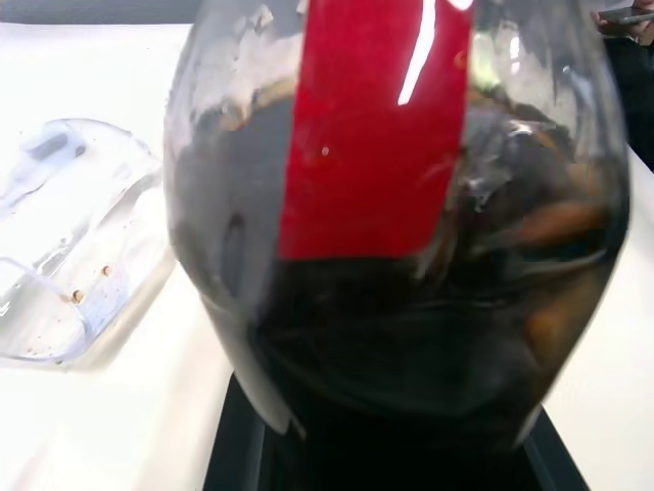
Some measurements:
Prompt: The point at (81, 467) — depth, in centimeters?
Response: about 11.9 cm

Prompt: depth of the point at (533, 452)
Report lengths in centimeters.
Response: about 6.3 cm

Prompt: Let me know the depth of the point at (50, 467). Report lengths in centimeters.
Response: about 11.9 cm

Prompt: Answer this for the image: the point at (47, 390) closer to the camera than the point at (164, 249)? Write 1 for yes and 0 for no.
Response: 1

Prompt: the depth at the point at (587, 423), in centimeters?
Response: about 12.7 cm

